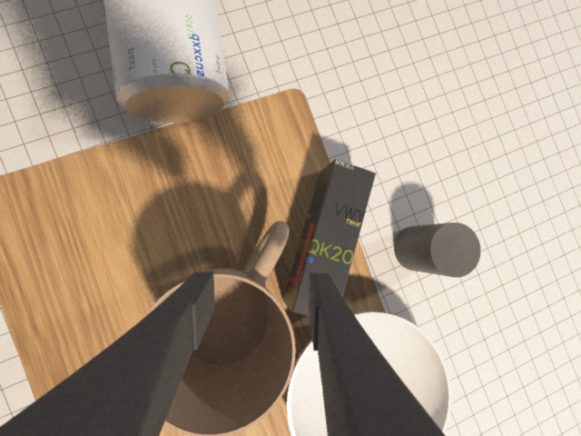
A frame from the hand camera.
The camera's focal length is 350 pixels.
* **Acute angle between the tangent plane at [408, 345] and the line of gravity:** 43 deg
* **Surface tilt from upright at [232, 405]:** 1 deg
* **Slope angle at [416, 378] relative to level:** 43 deg
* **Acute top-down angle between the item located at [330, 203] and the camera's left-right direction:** 73 deg
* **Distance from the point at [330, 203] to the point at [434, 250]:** 7 cm
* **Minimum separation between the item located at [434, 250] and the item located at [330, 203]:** 4 cm
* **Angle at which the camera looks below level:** 80 deg
